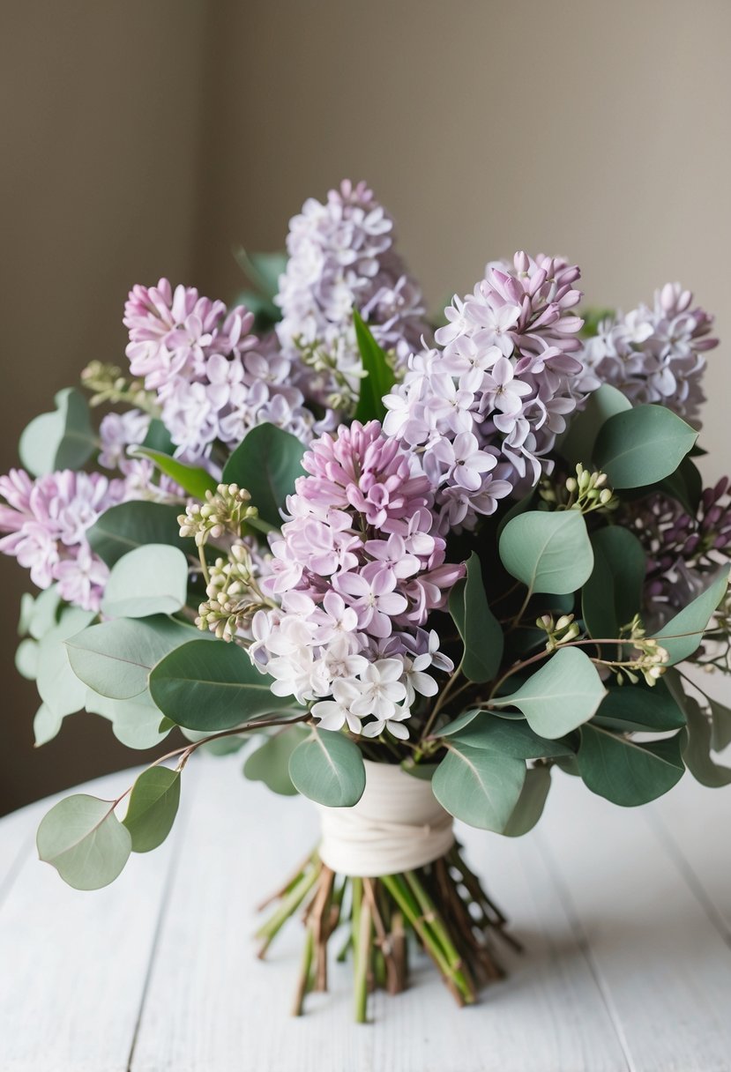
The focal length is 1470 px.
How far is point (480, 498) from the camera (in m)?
0.67
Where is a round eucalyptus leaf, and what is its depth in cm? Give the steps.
Location: (84, 842)
Edge pixels: (55, 804), (113, 882)
Span in pixels = √((113 - 55)² + (882 - 804)²) = 97 px
True span ≈ 4.3 cm
Distance from the camera = focal length · true span / span in pixels = 1470 · 4.3 / 97 = 65.2 cm
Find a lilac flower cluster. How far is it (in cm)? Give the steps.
Location: (354, 586)
Edge pixels: (348, 725), (368, 423)
Span in pixels = √((368 - 348)² + (725 - 423)²) = 303 px
True span ≈ 13.1 cm
Distance from the camera = focal length · true span / span in pixels = 1470 · 13.1 / 303 = 63.6 cm
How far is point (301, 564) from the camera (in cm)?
63.3
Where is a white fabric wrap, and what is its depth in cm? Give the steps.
Location: (386, 827)
Edge pixels: (319, 850), (441, 807)
Span in pixels = √((441 - 319)² + (850 - 807)²) = 129 px
True span ≈ 7.0 cm
Distance from the camera = focal length · true span / span in pixels = 1470 · 7.0 / 129 = 79.8 cm
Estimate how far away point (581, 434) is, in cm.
73.2
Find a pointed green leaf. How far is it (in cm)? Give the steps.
Location: (476, 625)
Edge pixels: (470, 555), (485, 681)
Span in pixels = √((485 - 470)² + (681 - 555)²) = 127 px
True span ≈ 5.7 cm
Distance from the camera = focal length · true span / span in pixels = 1470 · 5.7 / 127 = 66.0 cm
